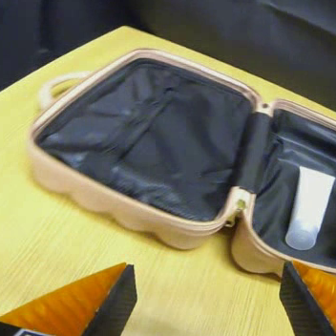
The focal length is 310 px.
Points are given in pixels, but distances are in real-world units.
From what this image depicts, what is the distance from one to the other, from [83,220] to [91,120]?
11.4 cm

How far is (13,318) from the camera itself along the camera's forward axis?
0.089 metres

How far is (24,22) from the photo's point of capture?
1.813 feet

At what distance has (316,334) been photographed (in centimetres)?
8.4

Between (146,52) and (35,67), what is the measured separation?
15.36 inches

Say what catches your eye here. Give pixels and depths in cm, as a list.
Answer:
- white tube (310, 208): 33.6 cm
- beige suitcase (140, 215): 25.6 cm

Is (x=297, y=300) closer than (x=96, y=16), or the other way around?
(x=297, y=300)

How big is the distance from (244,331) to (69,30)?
747 millimetres

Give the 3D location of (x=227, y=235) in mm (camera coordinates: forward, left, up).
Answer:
(304, -60, -80)

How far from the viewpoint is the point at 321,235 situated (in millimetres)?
321

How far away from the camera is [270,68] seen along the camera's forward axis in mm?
567

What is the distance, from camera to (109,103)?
33.3 cm

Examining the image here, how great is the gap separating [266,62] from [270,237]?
0.430m

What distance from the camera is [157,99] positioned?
0.369m

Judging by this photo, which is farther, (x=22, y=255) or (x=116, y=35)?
(x=116, y=35)

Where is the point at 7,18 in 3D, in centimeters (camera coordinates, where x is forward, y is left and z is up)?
(52.4, 37.4, 35.5)

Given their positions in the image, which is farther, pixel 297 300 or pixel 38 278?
pixel 38 278

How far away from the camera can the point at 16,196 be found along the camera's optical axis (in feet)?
0.897
